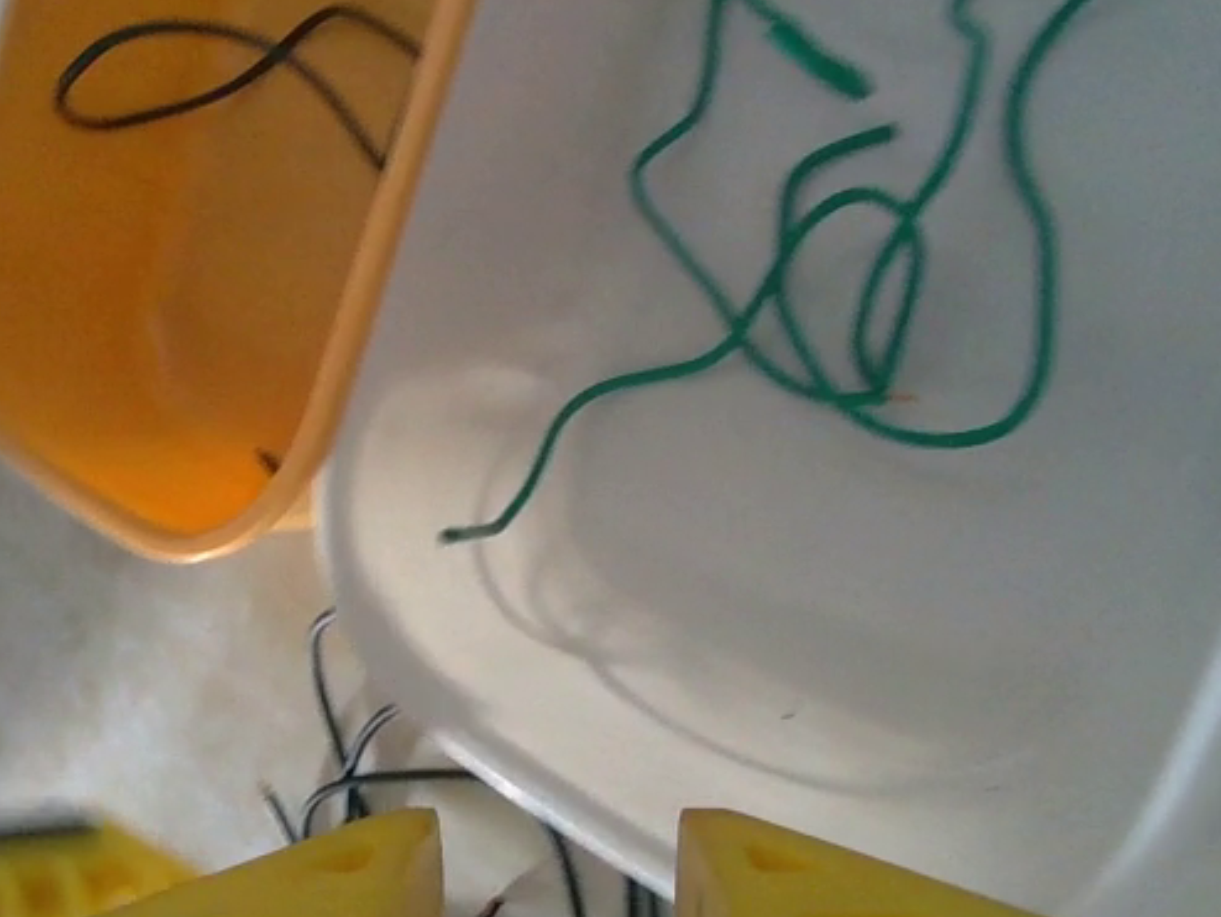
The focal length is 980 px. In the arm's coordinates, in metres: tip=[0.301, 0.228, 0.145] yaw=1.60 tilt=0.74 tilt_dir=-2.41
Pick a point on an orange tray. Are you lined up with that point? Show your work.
Orange tray: at (166, 287)
Spot straight below the gripper: (874, 703)
Error right in the image ≈ -0.217 m
Error up in the image ≈ 0.122 m
Image right, in the arm's axes = (cos(yaw), sin(yaw)) = (cos(1.60), sin(1.60)) = (-0.029, 1.000)
Image up, in the arm's axes = (-sin(yaw), cos(yaw)) = (-1.000, -0.029)
Move = error right * image right + error up * image up = -0.217 * (-0.029, 1.000) + 0.122 * (-1.000, -0.029) = (-0.116, -0.221) m
Goal = tip + move = (0.301, 0.228) + (-0.116, -0.221) = (0.185, 0.007) m
Distance to move = sqrt((-0.116)^2 + (-0.221)^2) = 0.250 m
Lined up (within 0.02 m)? 0.250 >= 0.02, so no
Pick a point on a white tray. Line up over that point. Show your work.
White tray: at (984, 666)
Spot straight below the gripper: (874, 703)
Error right in the image ≈ 0.022 m
Error up in the image ≈ 0.008 m
Image right, in the arm's axes = (cos(yaw), sin(yaw)) = (cos(1.60), sin(1.60)) = (-0.029, 1.000)
Image up, in the arm's axes = (-sin(yaw), cos(yaw)) = (-1.000, -0.029)
Move = error right * image right + error up * image up = 0.022 * (-0.029, 1.000) + 0.008 * (-1.000, -0.029) = (-0.009, 0.022) m
Goal = tip + move = (0.301, 0.228) + (-0.009, 0.022) = (0.292, 0.250) m
Distance to move = sqrt((-0.009)^2 + 0.022^2) = 0.024 m
Already lined up (within 0.02 m)? 0.024 >= 0.02, so no
